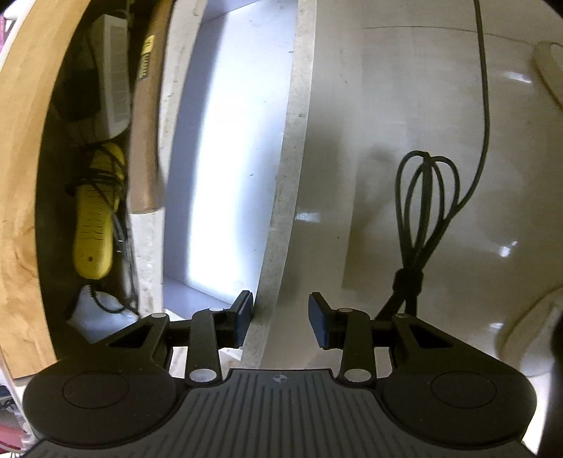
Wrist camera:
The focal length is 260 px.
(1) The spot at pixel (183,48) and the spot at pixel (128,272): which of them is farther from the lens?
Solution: the spot at pixel (128,272)
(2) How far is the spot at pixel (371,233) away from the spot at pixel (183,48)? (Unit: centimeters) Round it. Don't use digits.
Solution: thirty centimetres
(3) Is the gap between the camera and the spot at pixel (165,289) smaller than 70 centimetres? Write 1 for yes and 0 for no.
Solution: 1
